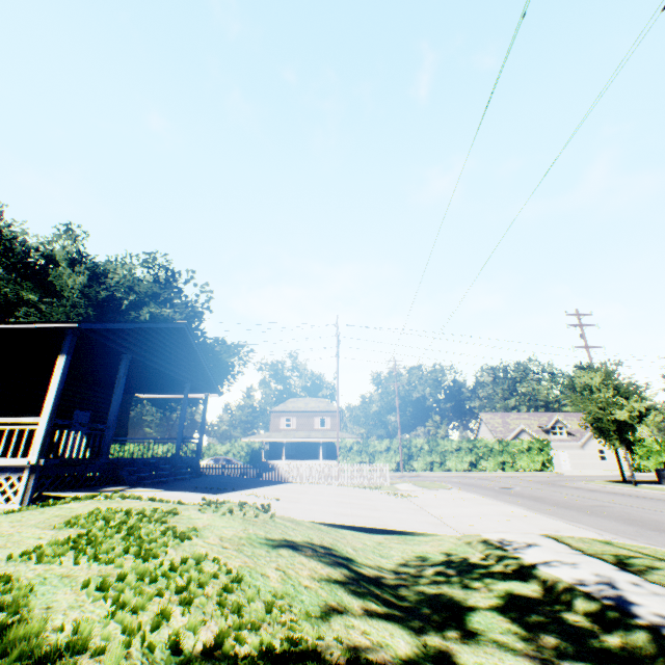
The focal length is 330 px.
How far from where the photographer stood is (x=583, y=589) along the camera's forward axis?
14.1 ft

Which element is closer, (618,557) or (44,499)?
(618,557)

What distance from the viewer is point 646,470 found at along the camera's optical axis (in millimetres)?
35125

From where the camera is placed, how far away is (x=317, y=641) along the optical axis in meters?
2.69

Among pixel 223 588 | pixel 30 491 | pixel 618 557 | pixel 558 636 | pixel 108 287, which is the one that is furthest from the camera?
pixel 108 287

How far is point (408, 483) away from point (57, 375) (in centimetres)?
1851

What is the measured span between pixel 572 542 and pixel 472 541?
188 cm

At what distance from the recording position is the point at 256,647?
2383mm

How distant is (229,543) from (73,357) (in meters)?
11.4

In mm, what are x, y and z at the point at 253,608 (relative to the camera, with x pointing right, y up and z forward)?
(-670, -2325, 2803)

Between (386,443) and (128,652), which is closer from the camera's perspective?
(128,652)

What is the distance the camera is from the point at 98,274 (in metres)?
56.9

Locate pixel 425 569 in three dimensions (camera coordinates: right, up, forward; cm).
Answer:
(150, -382, 535)

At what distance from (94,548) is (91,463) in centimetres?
801

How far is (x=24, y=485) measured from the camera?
7902 mm

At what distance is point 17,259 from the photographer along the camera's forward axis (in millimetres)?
51719

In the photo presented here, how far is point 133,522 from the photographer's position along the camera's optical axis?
4.80m

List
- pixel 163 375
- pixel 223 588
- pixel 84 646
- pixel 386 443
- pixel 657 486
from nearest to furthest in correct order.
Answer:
1. pixel 84 646
2. pixel 223 588
3. pixel 163 375
4. pixel 657 486
5. pixel 386 443

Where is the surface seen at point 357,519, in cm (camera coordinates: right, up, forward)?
(65, -473, 843)

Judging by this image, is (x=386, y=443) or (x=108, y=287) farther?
(x=108, y=287)

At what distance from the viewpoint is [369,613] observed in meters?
3.36

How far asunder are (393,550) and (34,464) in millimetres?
8693

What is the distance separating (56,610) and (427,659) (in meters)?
2.98
